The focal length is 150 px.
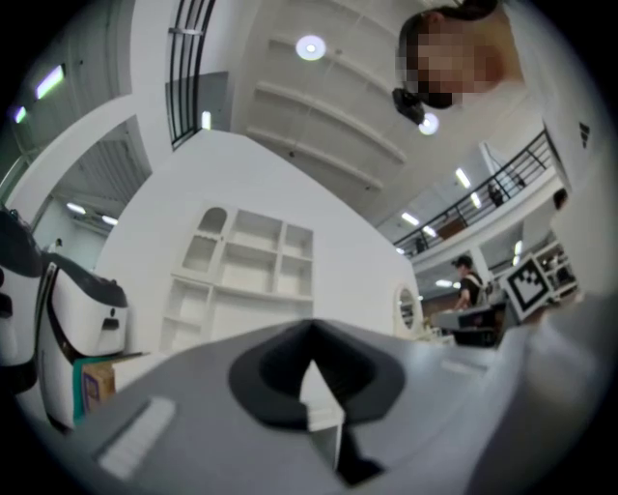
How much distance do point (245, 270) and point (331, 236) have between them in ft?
3.278

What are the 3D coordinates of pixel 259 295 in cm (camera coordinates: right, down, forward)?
(-35.1, 33.3, 95.4)

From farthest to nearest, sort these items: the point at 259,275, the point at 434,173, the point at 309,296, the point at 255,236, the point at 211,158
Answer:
the point at 434,173 > the point at 211,158 > the point at 255,236 > the point at 259,275 > the point at 309,296

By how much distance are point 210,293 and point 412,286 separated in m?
2.563

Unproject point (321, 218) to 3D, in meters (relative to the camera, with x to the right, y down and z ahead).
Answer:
(0.137, -0.345, 1.728)

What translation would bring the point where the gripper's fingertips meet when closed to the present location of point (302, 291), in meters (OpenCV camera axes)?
(-0.066, 0.314, 1.071)

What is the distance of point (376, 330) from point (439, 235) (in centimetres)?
430.9

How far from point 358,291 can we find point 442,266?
3925 mm

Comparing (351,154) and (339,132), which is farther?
(351,154)

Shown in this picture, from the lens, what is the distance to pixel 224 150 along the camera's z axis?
1634 millimetres

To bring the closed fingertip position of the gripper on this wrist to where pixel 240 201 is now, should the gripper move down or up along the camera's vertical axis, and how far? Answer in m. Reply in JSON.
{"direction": "up", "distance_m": 0.521}

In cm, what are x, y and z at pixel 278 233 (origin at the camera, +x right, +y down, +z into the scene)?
(-29.3, -13.3, 134.5)

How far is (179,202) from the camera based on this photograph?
3.500 feet

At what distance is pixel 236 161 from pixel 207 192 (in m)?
0.673

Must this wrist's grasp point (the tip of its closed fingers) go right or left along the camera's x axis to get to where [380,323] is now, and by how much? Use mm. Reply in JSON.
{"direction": "right", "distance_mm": 786}

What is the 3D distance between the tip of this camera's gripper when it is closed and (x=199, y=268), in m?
1.018

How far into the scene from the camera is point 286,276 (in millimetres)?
1253

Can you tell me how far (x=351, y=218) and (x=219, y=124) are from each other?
152.06 inches

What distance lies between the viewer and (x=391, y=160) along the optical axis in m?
4.524

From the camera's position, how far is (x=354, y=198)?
6.026 meters

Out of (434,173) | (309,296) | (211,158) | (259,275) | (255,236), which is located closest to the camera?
(309,296)

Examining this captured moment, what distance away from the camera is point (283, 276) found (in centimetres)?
124.5

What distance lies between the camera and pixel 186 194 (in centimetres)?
113.3

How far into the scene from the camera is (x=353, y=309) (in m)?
1.345

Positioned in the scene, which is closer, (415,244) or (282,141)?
(282,141)

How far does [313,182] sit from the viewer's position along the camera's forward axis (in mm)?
2057
